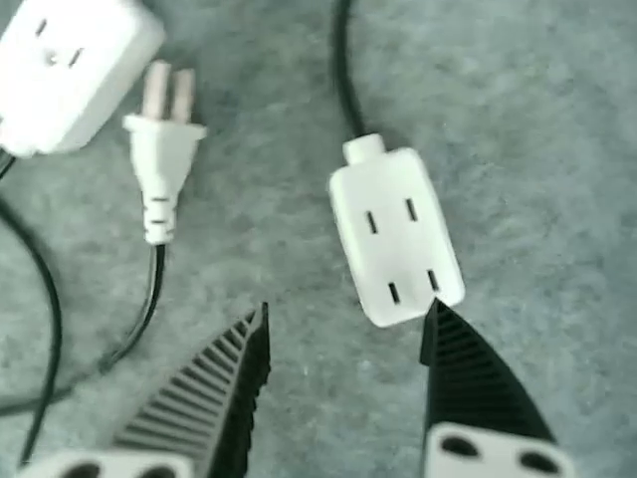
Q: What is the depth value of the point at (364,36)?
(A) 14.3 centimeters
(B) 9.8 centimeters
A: (A) 14.3 centimeters
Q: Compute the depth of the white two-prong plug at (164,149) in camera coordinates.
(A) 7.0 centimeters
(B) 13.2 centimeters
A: (B) 13.2 centimeters
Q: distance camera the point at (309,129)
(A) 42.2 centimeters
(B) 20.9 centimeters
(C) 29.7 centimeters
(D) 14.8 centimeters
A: (D) 14.8 centimeters
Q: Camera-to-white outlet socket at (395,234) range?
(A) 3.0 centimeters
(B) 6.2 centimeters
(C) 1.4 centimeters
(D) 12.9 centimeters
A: (D) 12.9 centimeters
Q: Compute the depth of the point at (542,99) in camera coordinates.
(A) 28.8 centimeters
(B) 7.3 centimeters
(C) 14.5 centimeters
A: (C) 14.5 centimeters
